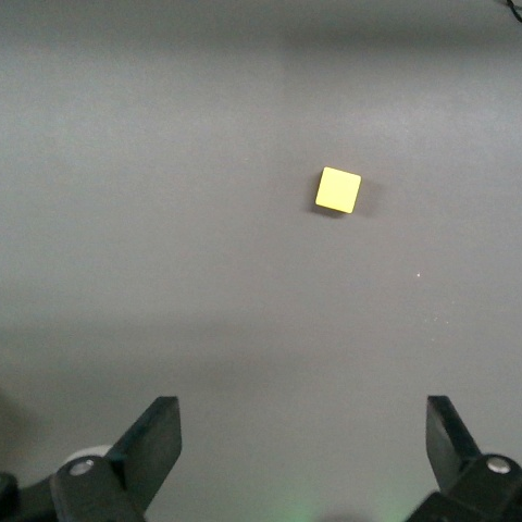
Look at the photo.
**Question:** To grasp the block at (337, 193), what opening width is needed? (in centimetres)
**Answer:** 5.0 cm

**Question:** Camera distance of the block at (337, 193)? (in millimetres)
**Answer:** 553 mm

